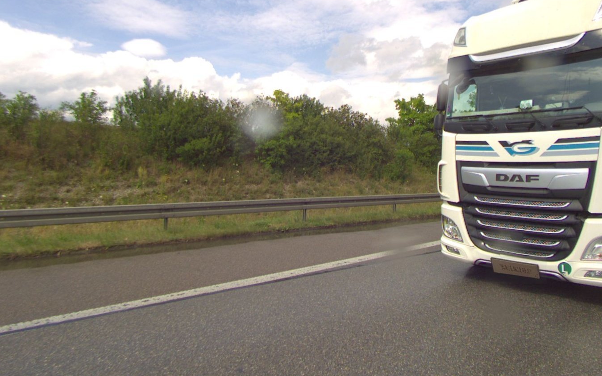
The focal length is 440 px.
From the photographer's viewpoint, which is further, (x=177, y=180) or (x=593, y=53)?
(x=177, y=180)

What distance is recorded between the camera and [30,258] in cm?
762

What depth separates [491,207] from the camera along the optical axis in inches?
233

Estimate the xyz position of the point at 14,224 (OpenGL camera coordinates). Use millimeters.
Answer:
(-5062, -611, -7958)

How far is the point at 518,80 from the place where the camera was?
6.90m

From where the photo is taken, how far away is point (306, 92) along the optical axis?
25297 millimetres

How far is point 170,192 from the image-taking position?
16478mm

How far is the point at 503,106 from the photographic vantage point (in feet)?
19.0

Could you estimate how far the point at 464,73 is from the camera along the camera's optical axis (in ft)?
19.9

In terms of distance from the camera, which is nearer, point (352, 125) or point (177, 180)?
point (177, 180)

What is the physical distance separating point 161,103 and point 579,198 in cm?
1687

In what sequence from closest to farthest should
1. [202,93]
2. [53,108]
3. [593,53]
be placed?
[593,53] < [53,108] < [202,93]

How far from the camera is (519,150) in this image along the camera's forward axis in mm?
5520

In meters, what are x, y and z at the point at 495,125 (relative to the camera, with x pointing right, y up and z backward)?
(2.58, 0.81, -5.81)

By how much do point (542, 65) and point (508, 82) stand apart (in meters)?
1.57

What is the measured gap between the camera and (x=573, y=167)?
16.5ft

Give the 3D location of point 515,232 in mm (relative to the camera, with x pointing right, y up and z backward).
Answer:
(2736, -541, -5629)

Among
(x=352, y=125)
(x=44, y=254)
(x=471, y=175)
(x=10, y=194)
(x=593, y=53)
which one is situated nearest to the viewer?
(x=593, y=53)

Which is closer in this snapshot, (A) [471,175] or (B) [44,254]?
(A) [471,175]

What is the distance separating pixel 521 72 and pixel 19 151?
15.3 meters

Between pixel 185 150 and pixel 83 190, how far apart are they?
177 inches

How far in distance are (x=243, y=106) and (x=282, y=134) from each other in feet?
8.60

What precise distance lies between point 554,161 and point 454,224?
5.62 feet
